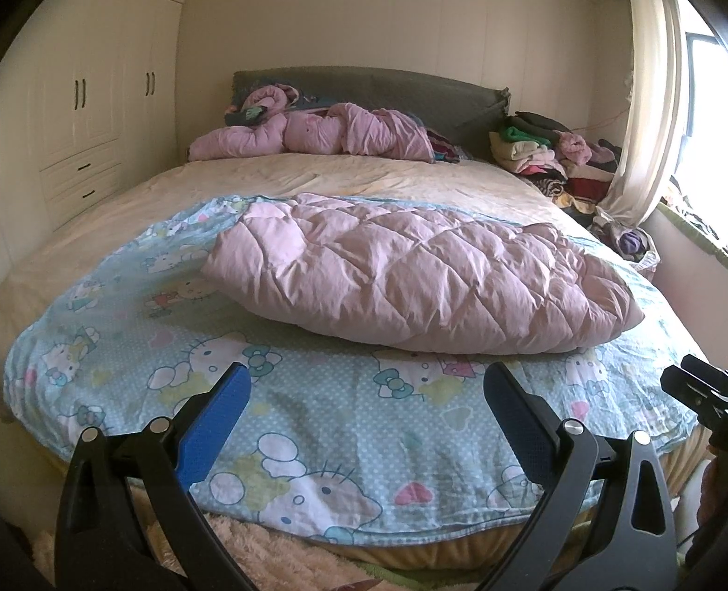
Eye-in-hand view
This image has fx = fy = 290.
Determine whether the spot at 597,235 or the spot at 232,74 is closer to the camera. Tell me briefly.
The spot at 597,235 is closer to the camera.
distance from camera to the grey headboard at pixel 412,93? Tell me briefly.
About 168.5 cm from the camera.
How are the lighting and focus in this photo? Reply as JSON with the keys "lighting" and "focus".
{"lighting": "soft daylight, brightest at the window on the right", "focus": "mostly clear"}
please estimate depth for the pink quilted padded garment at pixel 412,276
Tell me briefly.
26.3 cm, roughly.
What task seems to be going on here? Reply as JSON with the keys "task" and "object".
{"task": "probably folding or arranging bedding or clothing on a bed", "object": "pink quilted item"}
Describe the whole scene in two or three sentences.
A bedroom is seen through a wide-angle camera, with two dark gripper fingers in the foreground. A pink quilted item lies on a light blue cartoon-print sheet spread over a large bed, and another pink bundle rests near the grey headboard. White cabinets stand on the left, and a pile of clothes sits on the right near a curtained window.
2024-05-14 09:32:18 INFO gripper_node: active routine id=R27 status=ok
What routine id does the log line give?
The log line gives the routine id as R27.
